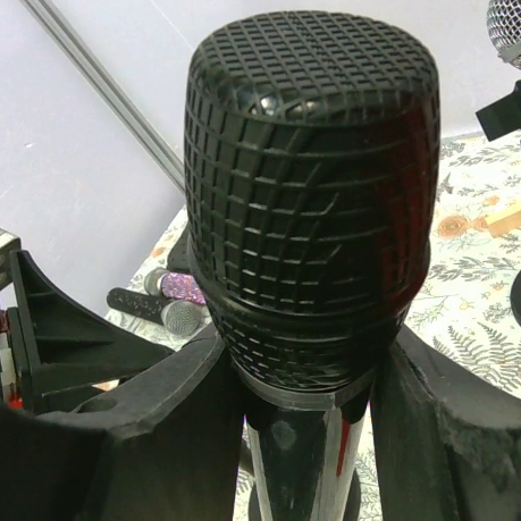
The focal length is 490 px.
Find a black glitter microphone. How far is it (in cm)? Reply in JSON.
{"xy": [313, 112], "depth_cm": 6.1}
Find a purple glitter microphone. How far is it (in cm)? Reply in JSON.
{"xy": [173, 285], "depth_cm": 75.5}
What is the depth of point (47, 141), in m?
0.846
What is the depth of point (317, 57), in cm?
6.8
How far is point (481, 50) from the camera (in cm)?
64.1
